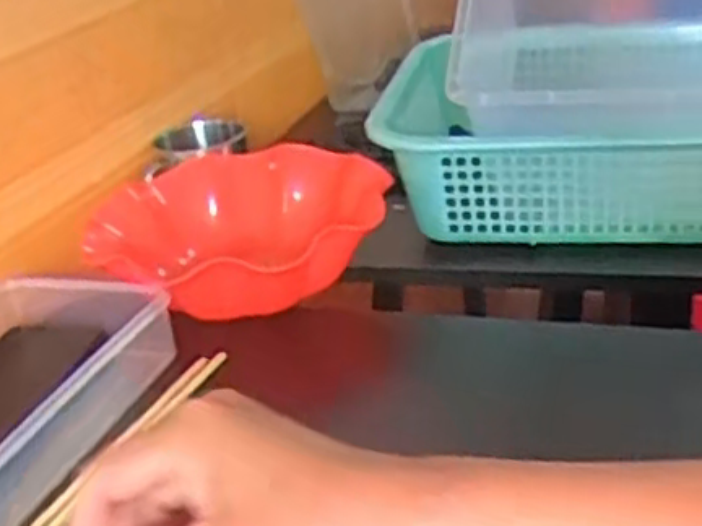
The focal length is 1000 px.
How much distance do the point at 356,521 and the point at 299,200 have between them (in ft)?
1.77

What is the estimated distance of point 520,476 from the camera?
0.35m

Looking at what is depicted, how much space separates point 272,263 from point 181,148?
0.15m

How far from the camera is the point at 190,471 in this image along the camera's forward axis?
1.146ft

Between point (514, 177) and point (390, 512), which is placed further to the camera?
point (514, 177)

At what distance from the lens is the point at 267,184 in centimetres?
87.1

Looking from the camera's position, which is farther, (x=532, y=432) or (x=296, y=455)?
(x=532, y=432)

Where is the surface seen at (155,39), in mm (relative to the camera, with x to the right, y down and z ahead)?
(-232, -265, 1193)

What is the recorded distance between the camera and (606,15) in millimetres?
1460

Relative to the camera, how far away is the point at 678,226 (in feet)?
2.40

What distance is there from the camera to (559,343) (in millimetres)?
678

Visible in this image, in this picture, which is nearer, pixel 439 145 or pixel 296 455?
pixel 296 455

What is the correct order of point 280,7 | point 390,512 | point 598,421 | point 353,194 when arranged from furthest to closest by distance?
point 280,7, point 353,194, point 598,421, point 390,512

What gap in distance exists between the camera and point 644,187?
71.1 cm

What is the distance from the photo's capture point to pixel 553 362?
0.69 m

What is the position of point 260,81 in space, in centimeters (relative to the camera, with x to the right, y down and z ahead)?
(-10.7, -21.5, 119.3)

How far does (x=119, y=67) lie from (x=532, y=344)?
0.73 meters

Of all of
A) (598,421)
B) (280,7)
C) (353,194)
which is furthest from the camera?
(280,7)

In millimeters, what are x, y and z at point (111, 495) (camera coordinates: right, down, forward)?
(-85, 82, 357)

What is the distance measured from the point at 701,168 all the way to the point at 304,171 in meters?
0.34

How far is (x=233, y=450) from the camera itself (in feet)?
1.15

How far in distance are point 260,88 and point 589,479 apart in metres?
0.92

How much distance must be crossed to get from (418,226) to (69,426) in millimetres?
308
